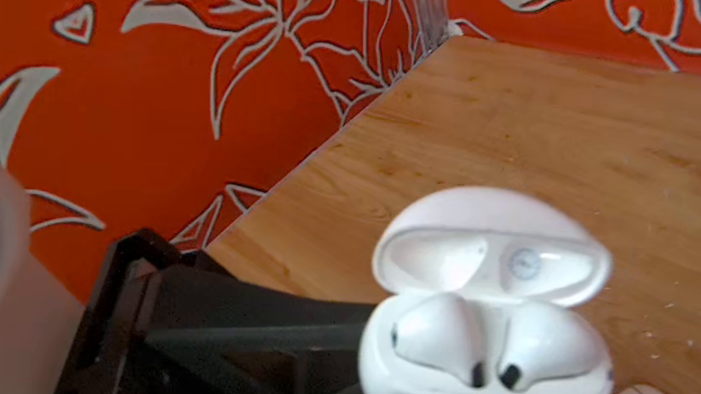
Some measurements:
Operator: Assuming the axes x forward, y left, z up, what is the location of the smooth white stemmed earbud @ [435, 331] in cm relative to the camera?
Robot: (10.9, -1.8, -3.0)
